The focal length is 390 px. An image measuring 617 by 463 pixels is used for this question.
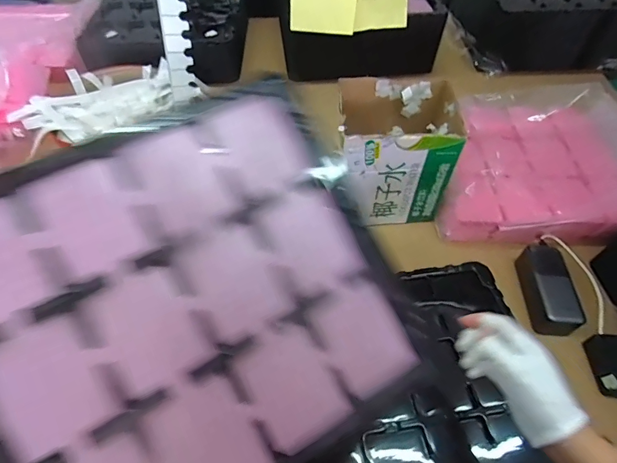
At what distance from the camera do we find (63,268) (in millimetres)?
316

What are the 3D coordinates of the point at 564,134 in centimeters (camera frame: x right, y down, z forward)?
(50.3, -19.1, 78.8)

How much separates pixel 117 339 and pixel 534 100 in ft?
3.307

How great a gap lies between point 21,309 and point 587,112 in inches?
38.50

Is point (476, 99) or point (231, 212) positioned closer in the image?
point (231, 212)

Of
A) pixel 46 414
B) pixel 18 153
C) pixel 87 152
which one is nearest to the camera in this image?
pixel 46 414

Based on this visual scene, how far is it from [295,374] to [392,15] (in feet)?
1.341

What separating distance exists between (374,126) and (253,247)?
1.444 feet

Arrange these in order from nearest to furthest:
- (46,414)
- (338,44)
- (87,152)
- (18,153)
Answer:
(46,414) < (87,152) < (18,153) < (338,44)

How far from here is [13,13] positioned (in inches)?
38.30

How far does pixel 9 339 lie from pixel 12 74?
83.8 cm

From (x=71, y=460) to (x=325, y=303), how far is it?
23.7cm

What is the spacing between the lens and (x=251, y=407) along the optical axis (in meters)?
0.344

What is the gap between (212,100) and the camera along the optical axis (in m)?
0.380

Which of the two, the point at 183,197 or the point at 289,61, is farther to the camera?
the point at 289,61

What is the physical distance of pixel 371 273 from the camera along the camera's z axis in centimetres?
39.5

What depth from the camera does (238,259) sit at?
36.3 centimetres

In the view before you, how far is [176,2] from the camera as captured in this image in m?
0.425

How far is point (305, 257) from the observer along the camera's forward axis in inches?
15.00

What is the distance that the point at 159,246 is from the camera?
0.339 m

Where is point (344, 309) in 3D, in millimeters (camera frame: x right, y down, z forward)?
(34, 75, 383)

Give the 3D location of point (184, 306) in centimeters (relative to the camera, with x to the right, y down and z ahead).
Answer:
(-10.8, 6.4, 33.9)

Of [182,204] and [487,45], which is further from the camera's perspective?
[487,45]
